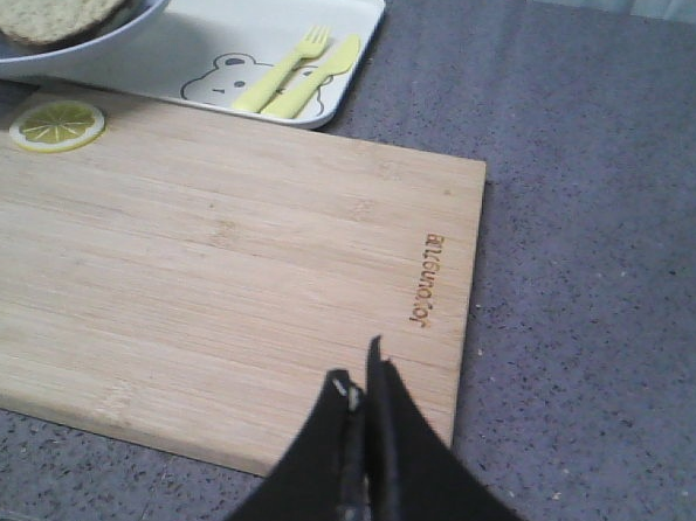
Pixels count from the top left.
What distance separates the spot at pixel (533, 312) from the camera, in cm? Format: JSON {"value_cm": 32.3}
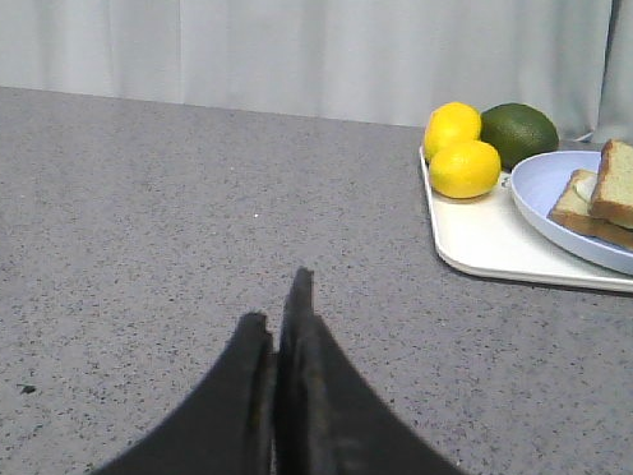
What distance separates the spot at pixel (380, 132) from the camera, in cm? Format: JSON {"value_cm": 77.9}
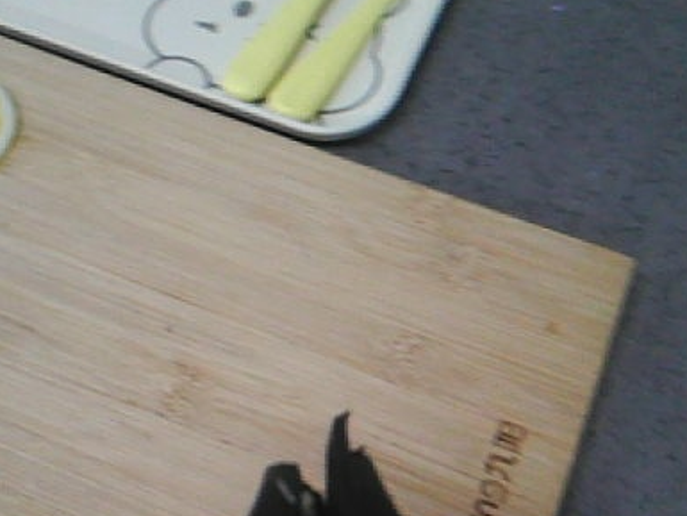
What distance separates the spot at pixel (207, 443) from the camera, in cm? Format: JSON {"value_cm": 31.6}
